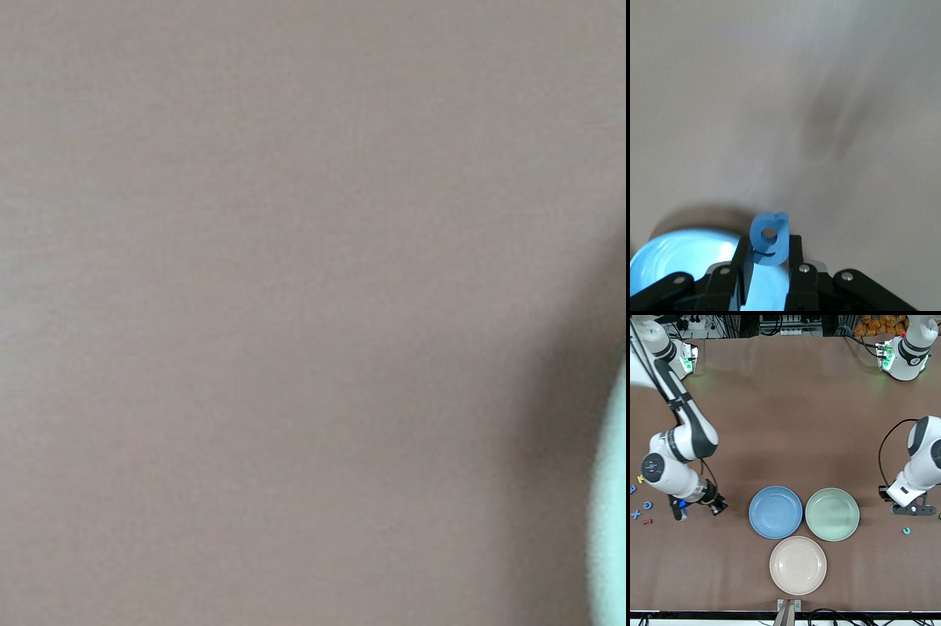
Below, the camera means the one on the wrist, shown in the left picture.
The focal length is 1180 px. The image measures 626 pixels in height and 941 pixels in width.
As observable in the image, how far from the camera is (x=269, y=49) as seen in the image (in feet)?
0.875

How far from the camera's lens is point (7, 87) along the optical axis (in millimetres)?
265

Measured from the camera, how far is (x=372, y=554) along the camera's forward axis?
26.3 centimetres

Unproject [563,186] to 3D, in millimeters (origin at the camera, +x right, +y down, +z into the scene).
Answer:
(56, -27, 267)

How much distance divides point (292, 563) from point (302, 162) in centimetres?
8.9

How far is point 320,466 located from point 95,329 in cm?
5.9

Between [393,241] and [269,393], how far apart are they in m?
0.044

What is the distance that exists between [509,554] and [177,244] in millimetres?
102

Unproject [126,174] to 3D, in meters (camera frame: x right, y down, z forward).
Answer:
(-0.041, -0.030, 0.265)

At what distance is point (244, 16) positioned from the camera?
0.876 feet

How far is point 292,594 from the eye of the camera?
10.33 inches

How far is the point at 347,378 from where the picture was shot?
26.5 centimetres

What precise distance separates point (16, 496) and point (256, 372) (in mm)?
61

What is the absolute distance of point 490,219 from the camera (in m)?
0.267

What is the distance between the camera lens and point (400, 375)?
0.869 ft

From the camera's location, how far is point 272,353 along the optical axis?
0.264 metres

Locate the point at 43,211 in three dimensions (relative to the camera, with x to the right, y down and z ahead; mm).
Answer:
(-59, -22, 264)
